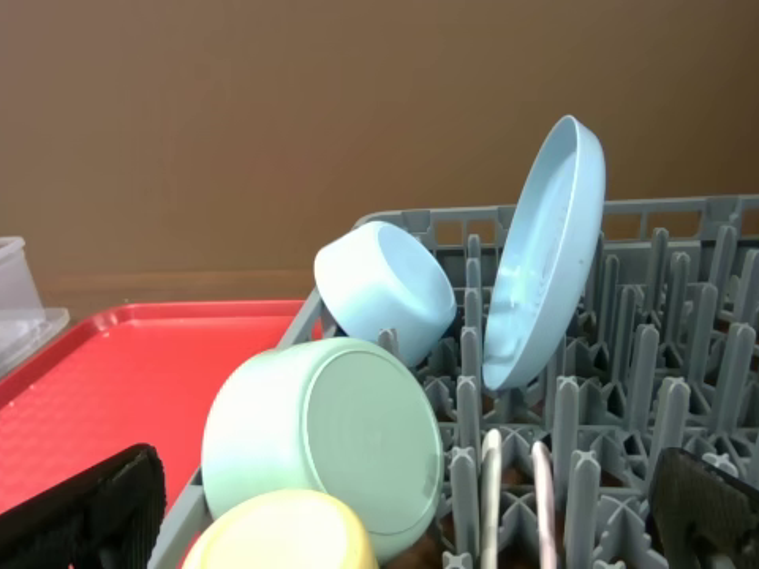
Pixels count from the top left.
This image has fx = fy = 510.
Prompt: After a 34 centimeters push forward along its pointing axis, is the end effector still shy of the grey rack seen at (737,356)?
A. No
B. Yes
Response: A. No

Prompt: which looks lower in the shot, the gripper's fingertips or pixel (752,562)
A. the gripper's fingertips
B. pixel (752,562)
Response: B. pixel (752,562)

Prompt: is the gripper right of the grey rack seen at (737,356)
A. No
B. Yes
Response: A. No

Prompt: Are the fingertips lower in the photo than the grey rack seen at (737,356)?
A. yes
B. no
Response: A. yes

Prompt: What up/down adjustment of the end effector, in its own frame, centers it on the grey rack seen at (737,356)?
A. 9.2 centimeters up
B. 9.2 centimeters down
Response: B. 9.2 centimeters down

